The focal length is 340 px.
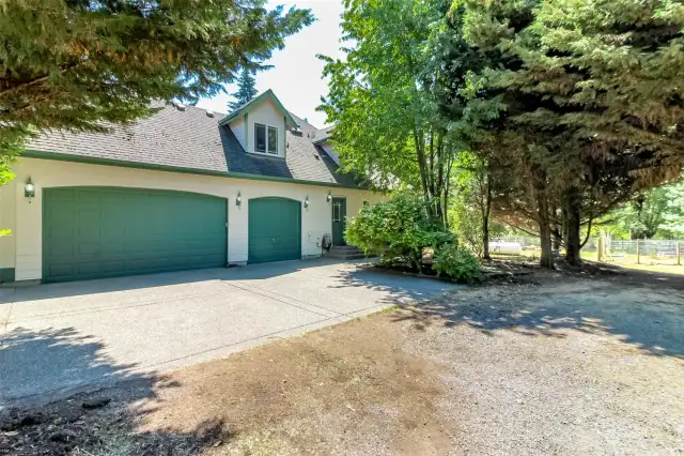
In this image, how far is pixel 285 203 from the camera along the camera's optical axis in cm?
1249

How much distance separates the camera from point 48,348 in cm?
411

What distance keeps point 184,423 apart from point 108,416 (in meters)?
0.65

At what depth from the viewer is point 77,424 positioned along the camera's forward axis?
2582 millimetres

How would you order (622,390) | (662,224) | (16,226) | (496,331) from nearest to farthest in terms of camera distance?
1. (622,390)
2. (496,331)
3. (16,226)
4. (662,224)

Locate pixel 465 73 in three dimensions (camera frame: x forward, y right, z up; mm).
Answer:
(9047, 3314, 4146)

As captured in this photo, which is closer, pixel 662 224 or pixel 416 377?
pixel 416 377

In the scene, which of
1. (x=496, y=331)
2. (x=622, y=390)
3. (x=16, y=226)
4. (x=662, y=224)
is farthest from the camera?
(x=662, y=224)

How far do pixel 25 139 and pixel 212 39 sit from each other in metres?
3.52

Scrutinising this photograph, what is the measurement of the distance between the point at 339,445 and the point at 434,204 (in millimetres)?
9082

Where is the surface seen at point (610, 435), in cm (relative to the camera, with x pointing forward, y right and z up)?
(260, 207, -160)

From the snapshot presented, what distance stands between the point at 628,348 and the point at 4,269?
37.7 ft

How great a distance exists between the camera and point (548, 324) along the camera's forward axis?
17.4ft

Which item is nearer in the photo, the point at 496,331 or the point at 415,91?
the point at 496,331

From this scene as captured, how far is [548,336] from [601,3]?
6.15 meters

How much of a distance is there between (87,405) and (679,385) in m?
5.59

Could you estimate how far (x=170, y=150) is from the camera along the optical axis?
32.8 feet

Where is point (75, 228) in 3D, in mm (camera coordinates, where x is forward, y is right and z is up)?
(8094, -6404, -13)

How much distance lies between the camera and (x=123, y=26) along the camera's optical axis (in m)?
2.03

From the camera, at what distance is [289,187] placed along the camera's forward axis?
40.9ft

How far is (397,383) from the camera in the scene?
339 centimetres

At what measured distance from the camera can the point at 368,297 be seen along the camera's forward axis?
7.03 metres

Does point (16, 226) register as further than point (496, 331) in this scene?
Yes
